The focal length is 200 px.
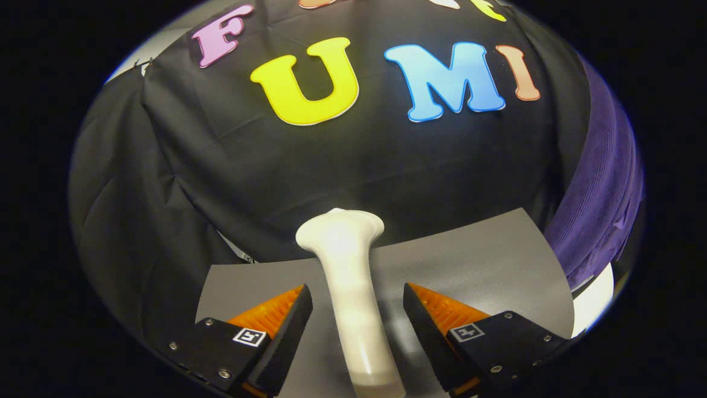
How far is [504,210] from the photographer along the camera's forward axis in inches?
31.10

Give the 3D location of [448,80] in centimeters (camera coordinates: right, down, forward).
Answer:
(30.9, -44.8, 47.6)

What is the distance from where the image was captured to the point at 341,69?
1.604 ft

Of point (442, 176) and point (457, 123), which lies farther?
point (442, 176)

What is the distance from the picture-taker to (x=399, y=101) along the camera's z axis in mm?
550

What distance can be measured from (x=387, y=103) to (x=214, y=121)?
23.06 inches

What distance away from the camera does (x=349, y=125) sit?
601mm

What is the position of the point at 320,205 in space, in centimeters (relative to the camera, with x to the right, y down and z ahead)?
(-12.4, 2.6, 74.3)

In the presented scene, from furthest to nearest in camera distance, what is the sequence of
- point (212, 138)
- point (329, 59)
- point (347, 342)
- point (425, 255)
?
point (212, 138), point (329, 59), point (425, 255), point (347, 342)

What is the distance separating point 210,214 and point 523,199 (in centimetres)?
145.8

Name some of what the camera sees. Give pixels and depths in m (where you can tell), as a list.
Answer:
- white garment steamer (353, 287): 0.165 m
- grey table (492, 264): 0.175 m
- purple garment (601, 191)
- black cloth wall (335, 161): 0.663 m

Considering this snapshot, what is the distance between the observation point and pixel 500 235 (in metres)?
0.20

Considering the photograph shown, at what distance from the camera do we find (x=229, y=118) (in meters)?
0.52

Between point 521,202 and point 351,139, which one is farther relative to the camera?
point 521,202

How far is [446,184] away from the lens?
0.72m

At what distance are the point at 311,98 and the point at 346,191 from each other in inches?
15.64

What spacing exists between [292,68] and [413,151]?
1.723ft

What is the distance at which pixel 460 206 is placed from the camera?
2.561 feet
